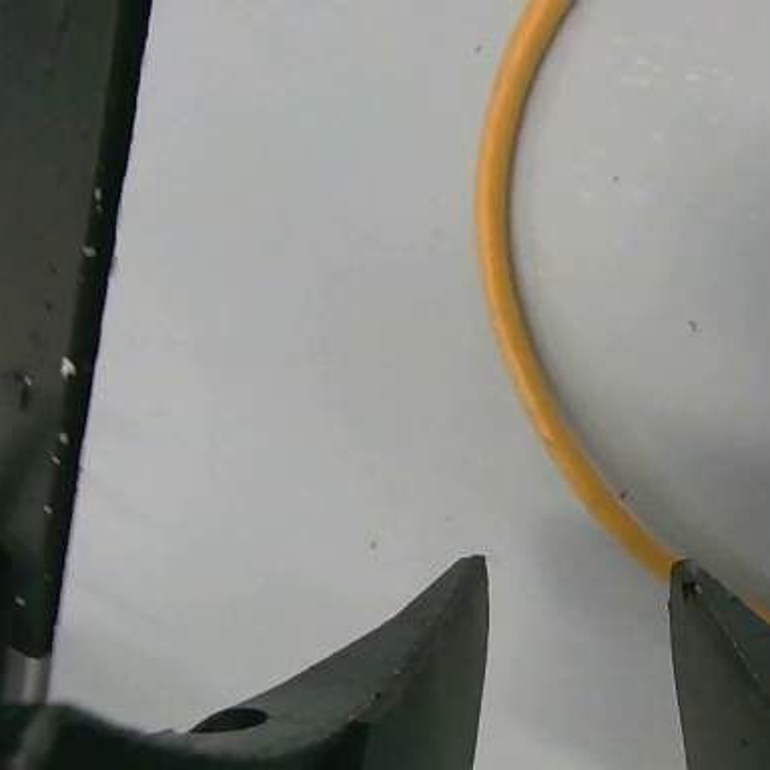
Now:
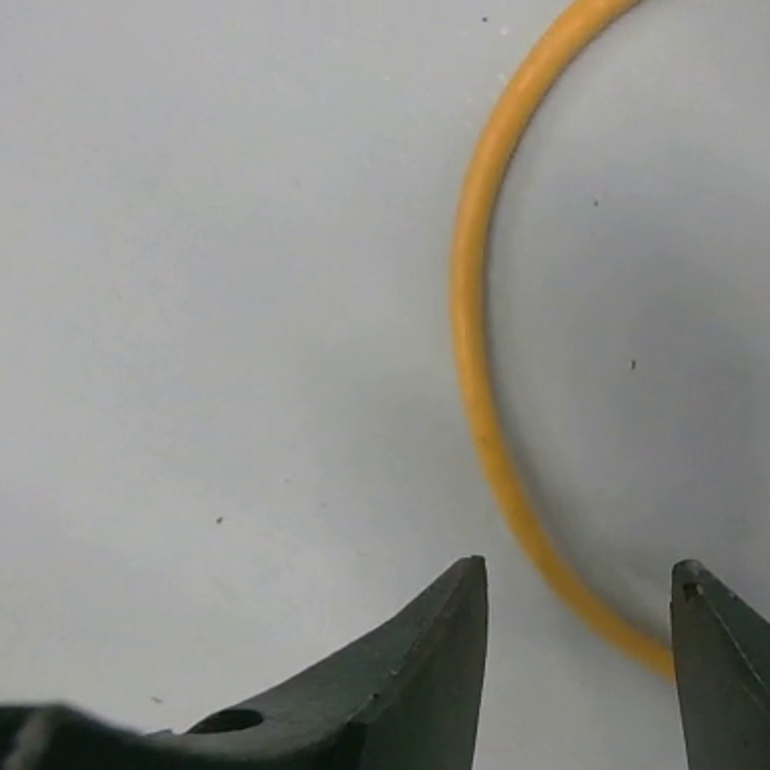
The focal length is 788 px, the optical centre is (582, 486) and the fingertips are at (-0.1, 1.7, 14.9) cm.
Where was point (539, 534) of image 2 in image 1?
[626, 518]
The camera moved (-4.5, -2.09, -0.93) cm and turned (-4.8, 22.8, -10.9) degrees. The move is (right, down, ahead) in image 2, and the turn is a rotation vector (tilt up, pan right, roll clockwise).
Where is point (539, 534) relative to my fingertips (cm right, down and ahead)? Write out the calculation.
In image 1: (626, 518)
Lens distortion: small
Without the rotation = (626, 518) rotated by (4.8, -22.8, 10.9) degrees = (302, 428)
Disparity in x = 302 - 539 = -237 px
Pixels from centre = 302 - 582 = -280 px
Depth = (focal length × move right - pixels from centre × move ahead) / disparity = (788 × (-4.5) - (-280) × (-0.93)) / (-237) = (-3546 - 260.4) / (-237) = -3806.4 / (-237) = 16.1 cm
Right of the camera = (x - centre x) × depth / focal length = (539 - 582) × 16.1 / 788 = -0.9 cm
Down from the camera = (y - centre y) × depth / focal length = (534 - 486) × 16.1 / 788 = 1.0 cm
Offset = (right, down, depth) - fingertips = (-0.9, 1.0, 16.1) - (-0.1, 1.7, 14.9) = (-0.8, -0.7, 1.2) cm
Between the fingers? maybe
